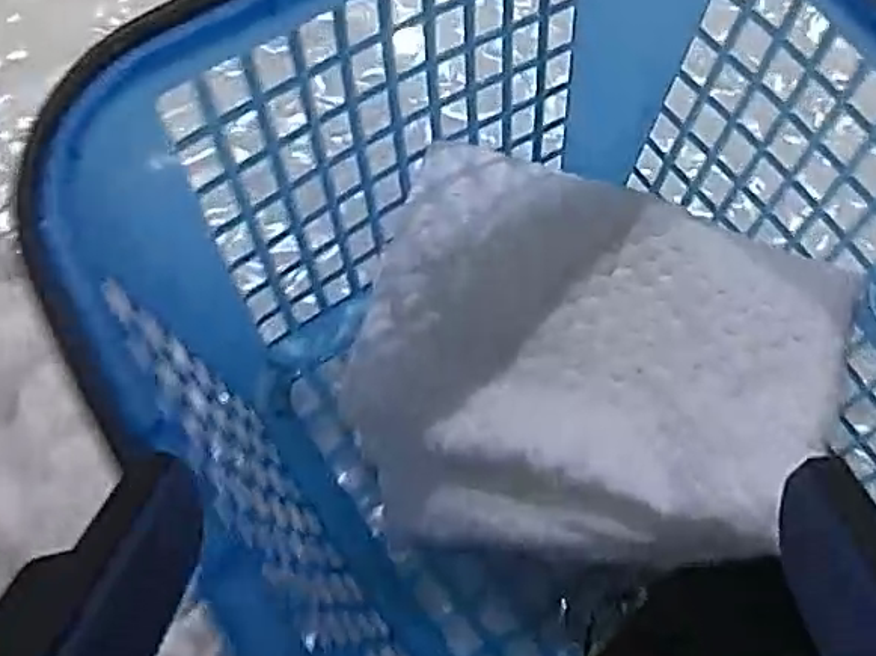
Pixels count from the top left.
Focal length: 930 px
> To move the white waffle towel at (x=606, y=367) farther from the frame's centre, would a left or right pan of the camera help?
left
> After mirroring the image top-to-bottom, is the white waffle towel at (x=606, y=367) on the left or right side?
right
